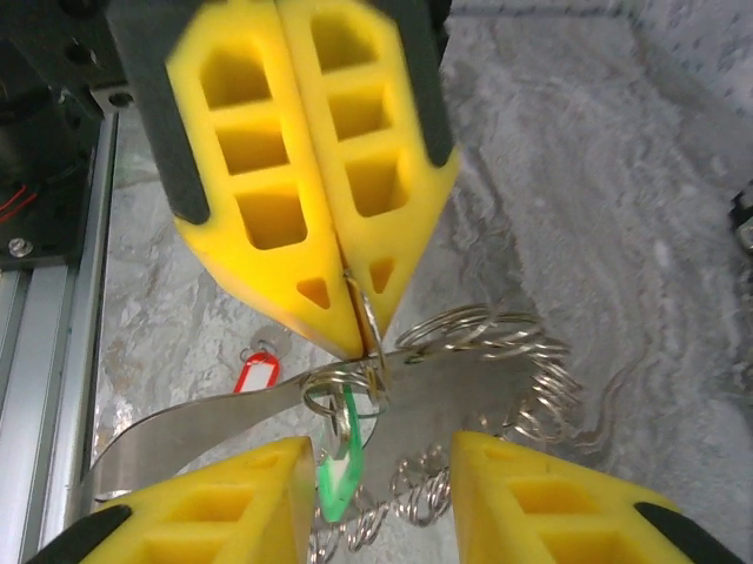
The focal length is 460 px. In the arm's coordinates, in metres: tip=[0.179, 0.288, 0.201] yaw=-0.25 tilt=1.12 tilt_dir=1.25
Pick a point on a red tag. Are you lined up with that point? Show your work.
Red tag: at (260, 373)
Spot straight below the gripper: below the image
Error right in the image ≈ -0.052 m
Error up in the image ≈ 0.105 m
Image right, in the arm's axes = (cos(yaw), sin(yaw)) = (cos(-0.25), sin(-0.25)) = (0.969, -0.247)
Image up, in the arm's axes = (-sin(yaw), cos(yaw)) = (0.247, 0.969)
Move = error right × image right + error up × image up = -0.052 × (0.969, -0.247) + 0.105 × (0.247, 0.969) = (-0.024, 0.115) m
Target = tip + move = (0.179, 0.288) + (-0.024, 0.115) = (0.155, 0.403) m
Length of the move = √((-0.024)² + 0.115²) = 0.117 m
Lined up (within 0.02 m)? 0.117 ≥ 0.02, so no
